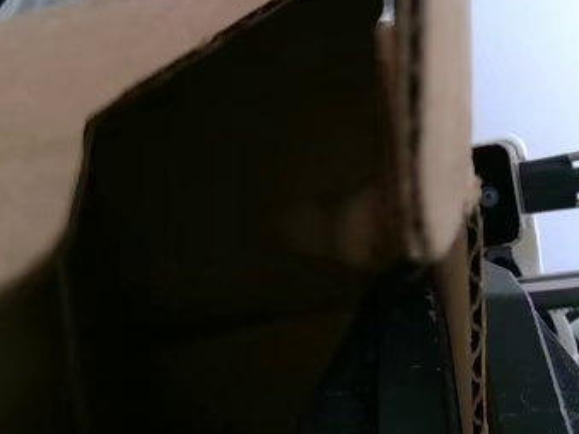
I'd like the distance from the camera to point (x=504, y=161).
9.2 in
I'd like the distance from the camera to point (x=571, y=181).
9.1 in
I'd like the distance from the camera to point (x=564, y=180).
9.2 in
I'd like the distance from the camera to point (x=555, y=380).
2.5 in
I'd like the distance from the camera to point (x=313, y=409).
2.6 in
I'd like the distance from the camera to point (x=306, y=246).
4.8 in
